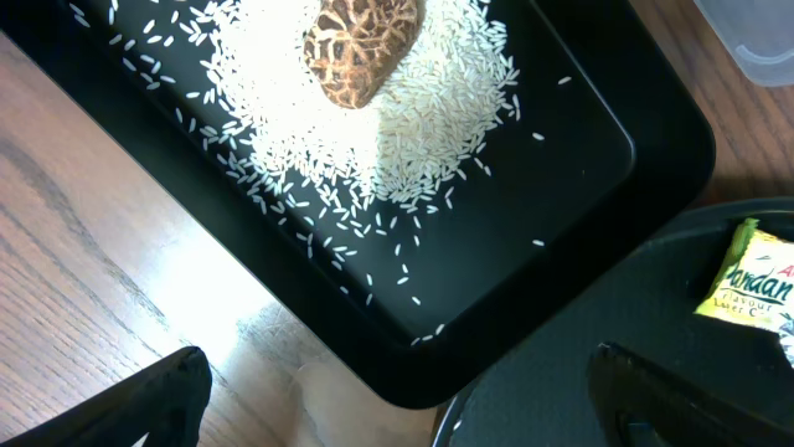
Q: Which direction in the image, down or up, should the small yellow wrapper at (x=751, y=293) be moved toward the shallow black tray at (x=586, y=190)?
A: Up.
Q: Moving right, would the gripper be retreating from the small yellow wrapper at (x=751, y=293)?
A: No.
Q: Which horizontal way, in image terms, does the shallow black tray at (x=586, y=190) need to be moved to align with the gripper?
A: Left.
